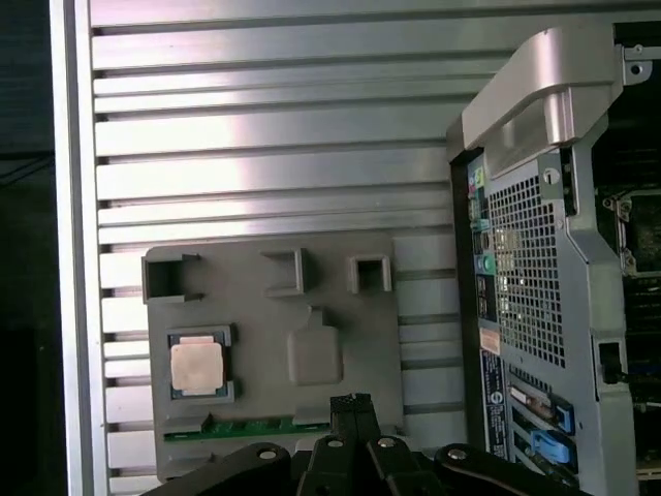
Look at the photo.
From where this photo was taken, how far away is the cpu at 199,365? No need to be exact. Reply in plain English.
34 cm from the camera.
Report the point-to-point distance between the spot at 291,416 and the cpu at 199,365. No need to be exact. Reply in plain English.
Looks like 9 cm.
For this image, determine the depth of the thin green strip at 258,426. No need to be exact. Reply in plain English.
34 cm, roughly.
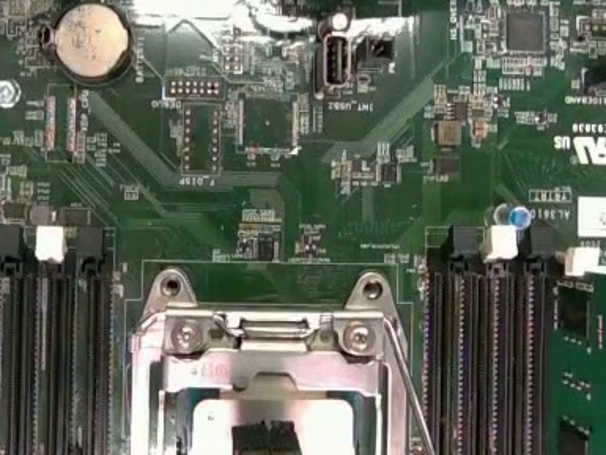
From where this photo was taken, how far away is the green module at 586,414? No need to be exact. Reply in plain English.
17 cm from the camera.
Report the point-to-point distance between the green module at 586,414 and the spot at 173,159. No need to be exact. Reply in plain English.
Looks like 12 cm.
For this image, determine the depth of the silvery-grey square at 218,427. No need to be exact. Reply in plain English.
16 cm, roughly.
